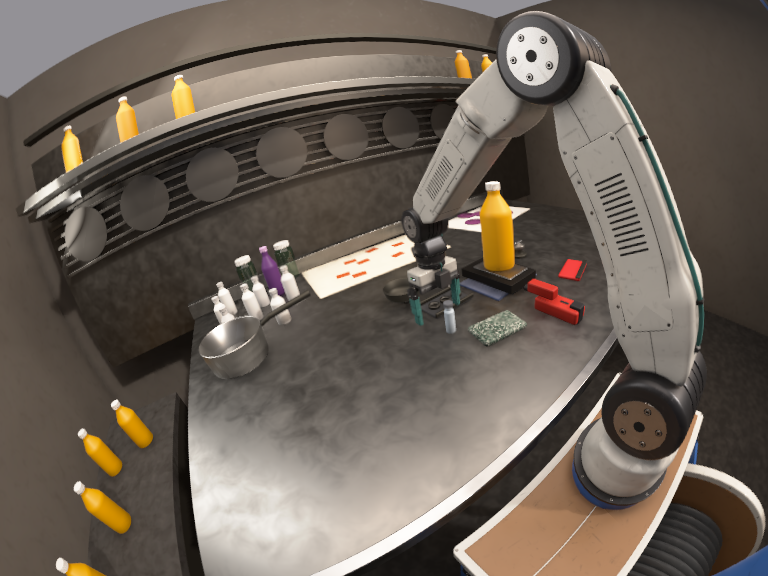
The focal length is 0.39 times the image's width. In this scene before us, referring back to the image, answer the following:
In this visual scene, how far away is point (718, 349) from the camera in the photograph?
111.4 centimetres

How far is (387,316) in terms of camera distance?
92.6cm

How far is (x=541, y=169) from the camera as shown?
99.06 inches

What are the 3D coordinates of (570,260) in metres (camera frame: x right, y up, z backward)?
(0.690, 0.102, -0.963)

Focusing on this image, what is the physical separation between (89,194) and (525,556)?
6.283 feet

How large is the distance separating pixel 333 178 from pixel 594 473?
1.621 meters

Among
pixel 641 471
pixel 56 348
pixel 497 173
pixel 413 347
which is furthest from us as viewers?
pixel 497 173

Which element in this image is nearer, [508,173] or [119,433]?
[119,433]

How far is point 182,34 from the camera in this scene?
997 millimetres

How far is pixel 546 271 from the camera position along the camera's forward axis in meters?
0.959

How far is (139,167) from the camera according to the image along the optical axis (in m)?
1.007

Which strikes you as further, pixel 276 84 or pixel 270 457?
pixel 276 84

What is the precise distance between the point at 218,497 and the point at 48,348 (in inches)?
59.45

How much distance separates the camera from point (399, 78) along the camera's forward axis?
48.44 inches

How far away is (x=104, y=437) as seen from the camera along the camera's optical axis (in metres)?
1.042

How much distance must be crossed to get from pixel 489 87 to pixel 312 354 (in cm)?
75.9

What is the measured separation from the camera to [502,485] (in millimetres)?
1058

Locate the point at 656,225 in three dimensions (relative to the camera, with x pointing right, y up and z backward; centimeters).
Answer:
(25.5, 5.8, -19.5)

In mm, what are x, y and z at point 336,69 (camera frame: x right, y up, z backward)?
(-262, 1205, -1340)

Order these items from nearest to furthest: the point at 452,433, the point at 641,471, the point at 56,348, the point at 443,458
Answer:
the point at 641,471
the point at 443,458
the point at 452,433
the point at 56,348

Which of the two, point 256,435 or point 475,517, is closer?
point 256,435

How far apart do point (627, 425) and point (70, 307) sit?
7.641 feet

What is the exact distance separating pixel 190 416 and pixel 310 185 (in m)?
1.235
